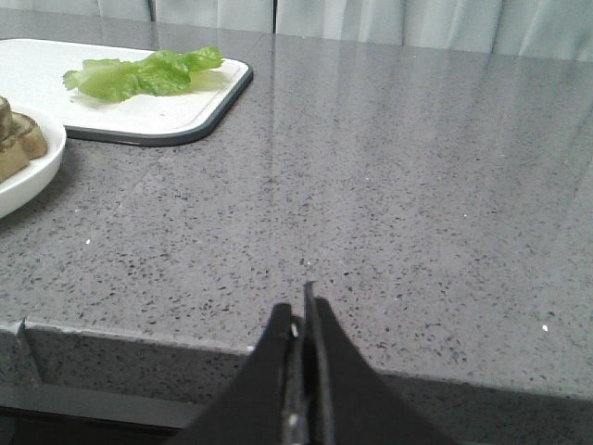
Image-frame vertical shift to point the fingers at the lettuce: Up
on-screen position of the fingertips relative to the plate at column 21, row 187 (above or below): Below
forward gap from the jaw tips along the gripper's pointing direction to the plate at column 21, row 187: 138mm
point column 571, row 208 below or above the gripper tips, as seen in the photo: Above
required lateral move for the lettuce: Left
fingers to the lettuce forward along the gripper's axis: 345mm
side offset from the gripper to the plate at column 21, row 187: Left: 150mm
